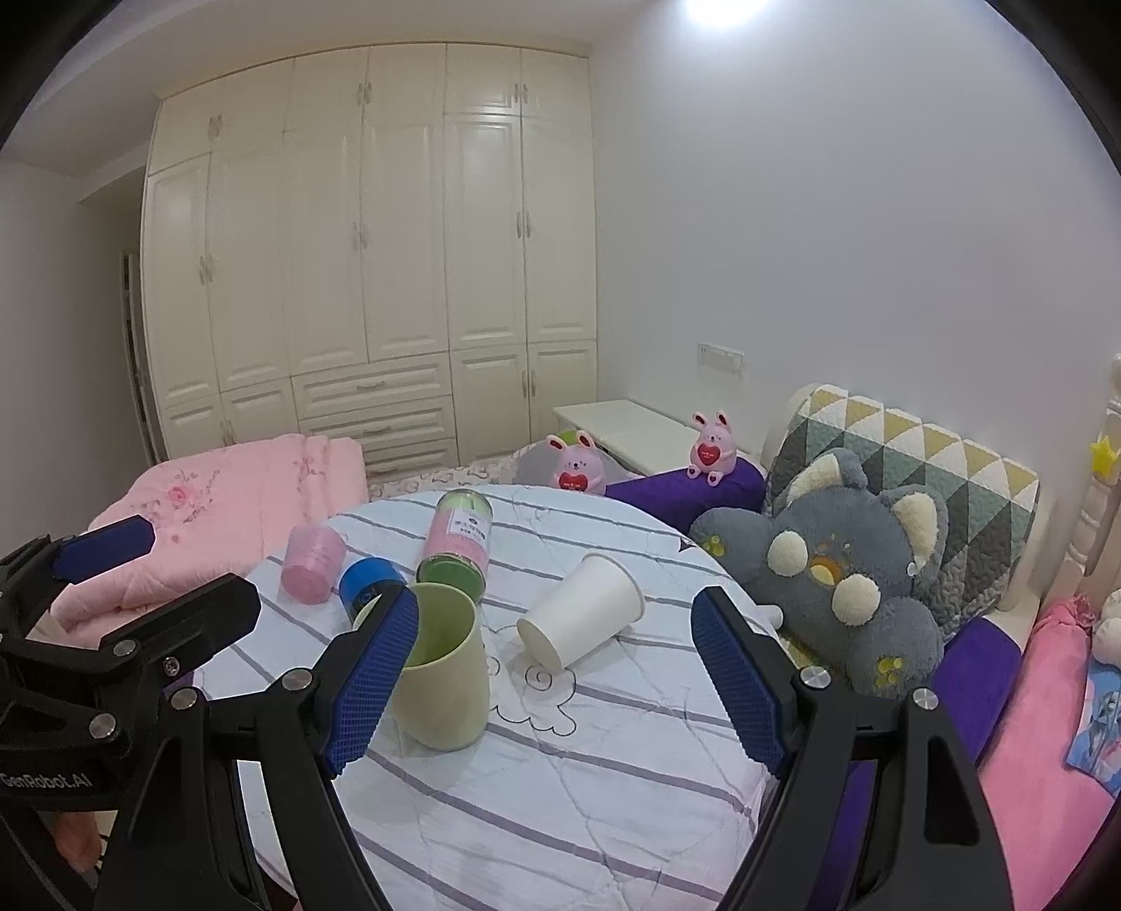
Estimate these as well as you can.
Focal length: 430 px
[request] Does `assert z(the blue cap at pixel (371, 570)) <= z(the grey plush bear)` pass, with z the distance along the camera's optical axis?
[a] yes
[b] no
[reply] [a] yes
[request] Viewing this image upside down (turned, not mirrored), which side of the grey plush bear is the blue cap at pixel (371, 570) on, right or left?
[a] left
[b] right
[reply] [b] right
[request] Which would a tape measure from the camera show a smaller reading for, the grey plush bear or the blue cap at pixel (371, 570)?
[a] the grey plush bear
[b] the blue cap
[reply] [b] the blue cap
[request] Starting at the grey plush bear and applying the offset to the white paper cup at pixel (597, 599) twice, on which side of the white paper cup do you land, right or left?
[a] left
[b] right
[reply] [a] left
